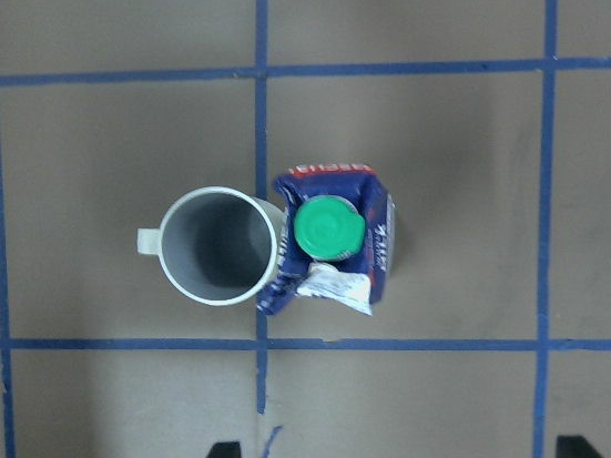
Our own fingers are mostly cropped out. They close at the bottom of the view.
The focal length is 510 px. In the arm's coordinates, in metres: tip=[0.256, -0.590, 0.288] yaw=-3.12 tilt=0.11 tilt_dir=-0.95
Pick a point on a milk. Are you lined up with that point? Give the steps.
Milk: at (329, 237)
Going straight down, the gripper lands at: (392, 329)
Offset right in the image ≈ -0.030 m
Offset up in the image ≈ 0.072 m
Image right, in the arm's axes = (cos(yaw), sin(yaw)) = (cos(-3.12), sin(-3.12)) = (-1.000, -0.022)
Image up, in the arm's axes = (-sin(yaw), cos(yaw)) = (0.022, -1.000)
Move = offset right · image right + offset up · image up = -0.030 · (-1.000, -0.022) + 0.072 · (0.022, -1.000) = (0.032, -0.071) m
New position = tip + move = (0.256, -0.590) + (0.032, -0.071) = (0.288, -0.661) m
Distance to move = √(0.032² + (-0.071)²) = 0.078 m
Lined up (within 0.02 m)? 0.078 ≥ 0.02, so no
